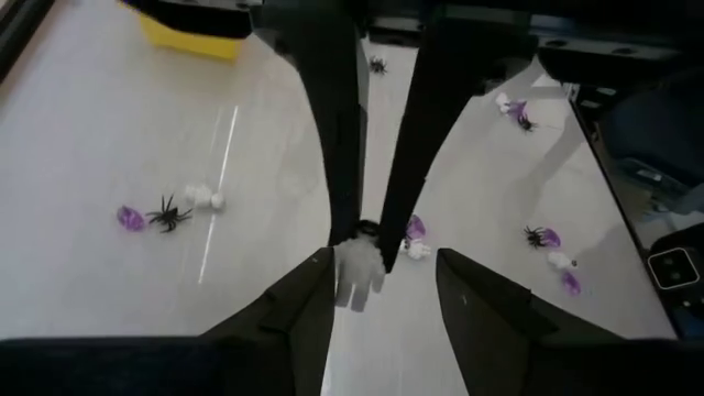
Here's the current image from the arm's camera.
Input: From the camera's point of view, which is nearer: point <660, 113> or point <36, 31>?
Output: That's point <36, 31>.
Input: Estimate how far from the lens point <561, 303> is. Roughly is fine.
Output: Point <561, 303> sits about 388 mm away.
Input: What is the distance between the camera and point <264, 306>? Roughly is fine.
Output: I'd estimate 69 mm.
Input: Tell me how far into the scene point <508, 188> sits, measured from the camera. Roughly is fine.
Output: Estimated at 450 mm.
Input: Depth check: is point <543, 182> in front of point <32, 88> from the camera's point of view?
Output: no
